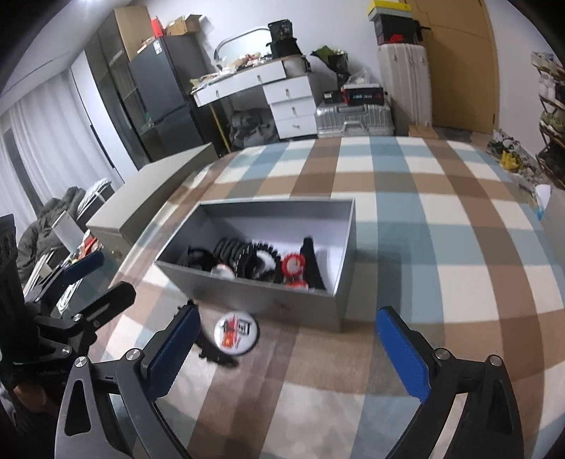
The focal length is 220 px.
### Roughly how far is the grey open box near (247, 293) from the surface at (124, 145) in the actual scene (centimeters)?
299.8cm.

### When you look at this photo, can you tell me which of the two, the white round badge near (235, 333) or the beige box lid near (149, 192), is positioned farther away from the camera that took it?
The beige box lid.

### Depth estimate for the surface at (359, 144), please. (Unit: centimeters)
40.9cm.

